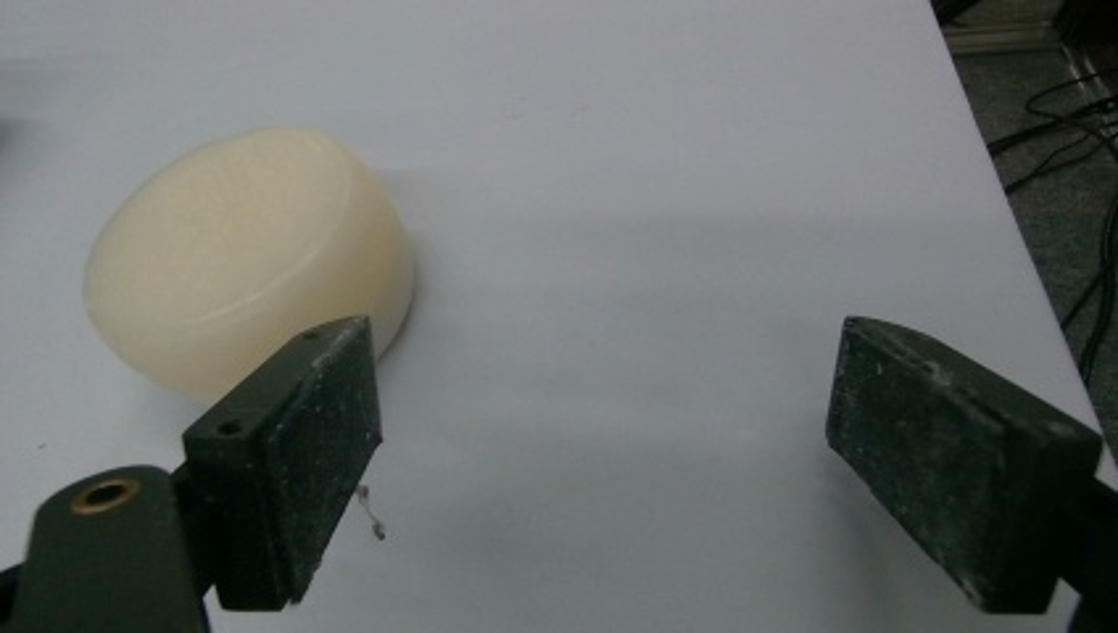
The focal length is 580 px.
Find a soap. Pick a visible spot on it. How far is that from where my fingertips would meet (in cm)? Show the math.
Where the fingertips would meet: pixel (603, 349), depth ≈ 11.2 cm
Soap: pixel (249, 259), depth ≈ 11.2 cm
Forward = object depth - fingertip depth = 11.2 - 11.2 = 0.0 cm
Right of the fingertips ≈ -6.9 cm
Down from the fingertips ≈ -1.8 cm
Straight-line distance = √(forward² + right² + down²) = √(0.0² + (-6.9)² + (-1.8)²) = 7.1 cm
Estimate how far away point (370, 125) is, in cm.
18.5
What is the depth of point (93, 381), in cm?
14.7
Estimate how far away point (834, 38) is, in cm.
16.6
